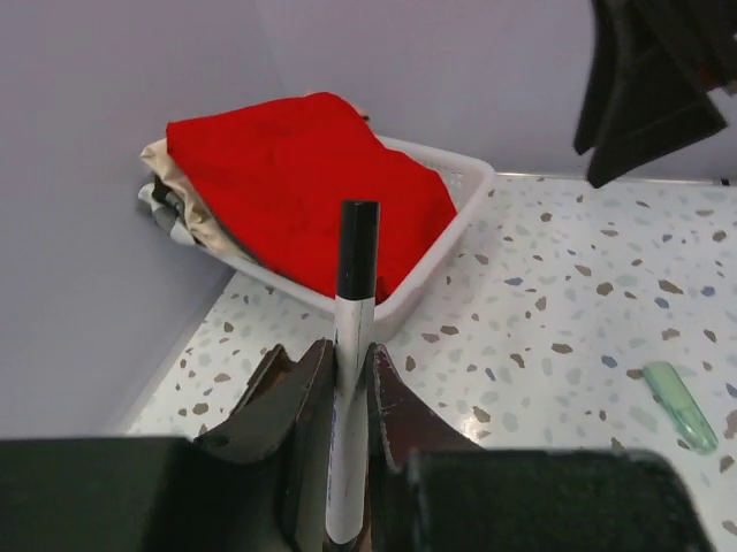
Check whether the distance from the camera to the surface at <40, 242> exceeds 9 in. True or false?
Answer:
True.
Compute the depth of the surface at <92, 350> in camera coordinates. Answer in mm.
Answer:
About 488 mm.
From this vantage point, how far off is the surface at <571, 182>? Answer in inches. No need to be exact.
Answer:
About 25 in.
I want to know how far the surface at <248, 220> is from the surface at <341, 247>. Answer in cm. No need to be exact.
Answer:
About 37 cm.
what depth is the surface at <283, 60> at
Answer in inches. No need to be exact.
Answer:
About 28 in.
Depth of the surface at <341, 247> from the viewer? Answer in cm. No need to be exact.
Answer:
About 13 cm.
